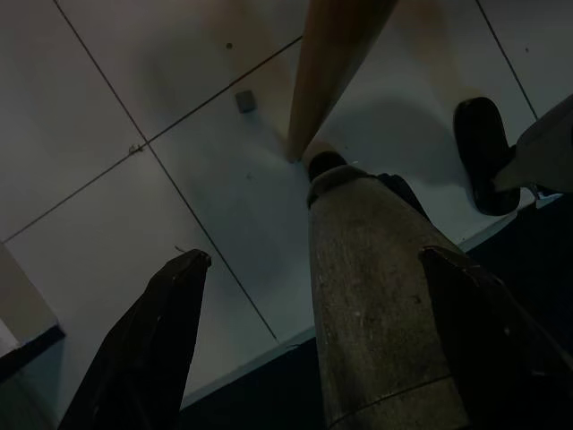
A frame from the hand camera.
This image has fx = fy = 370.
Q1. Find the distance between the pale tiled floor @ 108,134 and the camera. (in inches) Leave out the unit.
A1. 24.3

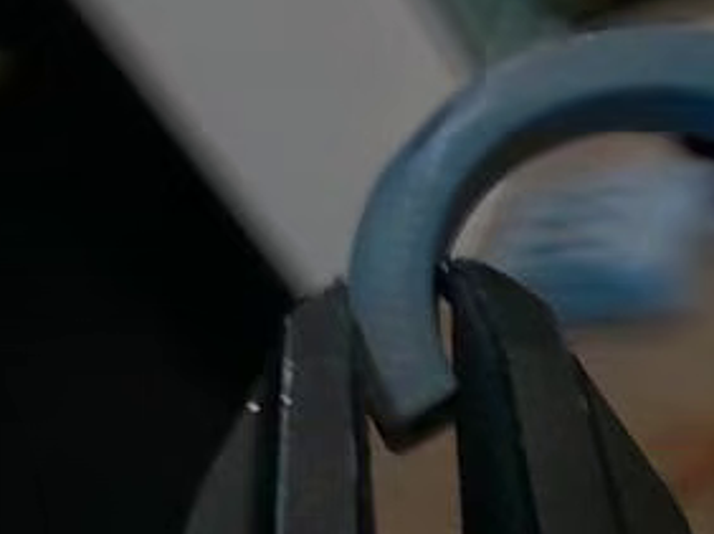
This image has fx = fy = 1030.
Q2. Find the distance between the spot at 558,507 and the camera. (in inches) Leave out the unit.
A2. 3.0

